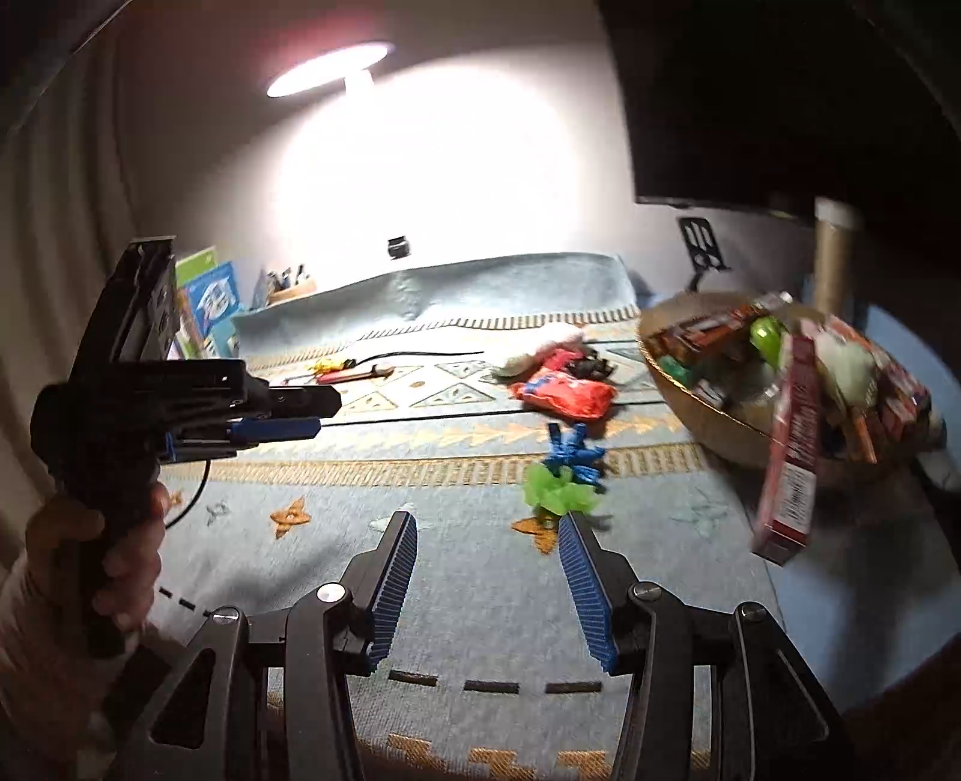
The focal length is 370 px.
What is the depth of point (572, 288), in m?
0.487
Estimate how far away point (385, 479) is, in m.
0.286
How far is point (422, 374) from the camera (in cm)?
42.3
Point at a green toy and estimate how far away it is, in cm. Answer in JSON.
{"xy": [558, 494], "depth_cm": 22.1}
